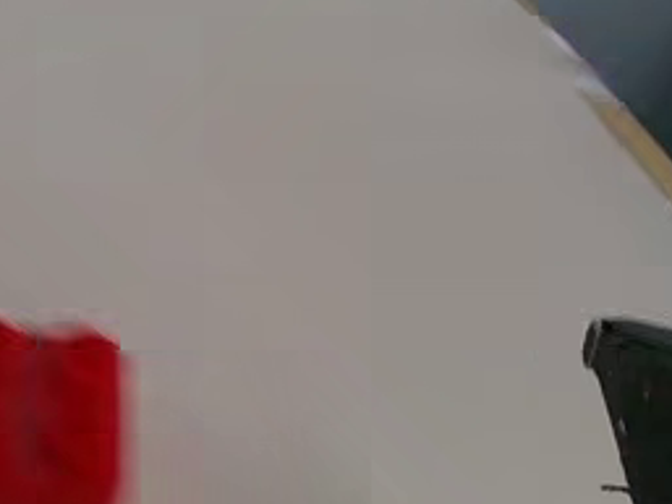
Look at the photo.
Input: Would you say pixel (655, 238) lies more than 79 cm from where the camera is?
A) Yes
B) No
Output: B
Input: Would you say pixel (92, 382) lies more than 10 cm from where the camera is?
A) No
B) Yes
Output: B
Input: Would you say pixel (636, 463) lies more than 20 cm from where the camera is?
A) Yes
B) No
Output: B
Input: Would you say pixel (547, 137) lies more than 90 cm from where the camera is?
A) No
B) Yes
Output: A
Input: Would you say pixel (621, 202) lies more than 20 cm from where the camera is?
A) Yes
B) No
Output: A
